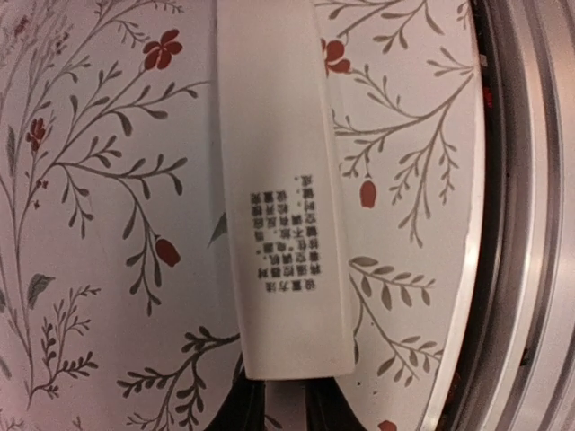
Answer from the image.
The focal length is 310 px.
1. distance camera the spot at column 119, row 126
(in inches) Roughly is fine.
It's 4 inches away.
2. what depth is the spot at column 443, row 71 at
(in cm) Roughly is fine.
Estimated at 9 centimetres.
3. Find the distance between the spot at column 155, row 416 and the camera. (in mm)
It's roughly 99 millimetres from the lens.
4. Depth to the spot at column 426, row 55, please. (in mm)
The spot at column 426, row 55 sits about 94 millimetres away.
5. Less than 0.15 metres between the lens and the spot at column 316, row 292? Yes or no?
yes
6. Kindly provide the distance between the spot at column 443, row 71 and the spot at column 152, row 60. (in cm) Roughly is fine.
The distance is about 11 centimetres.
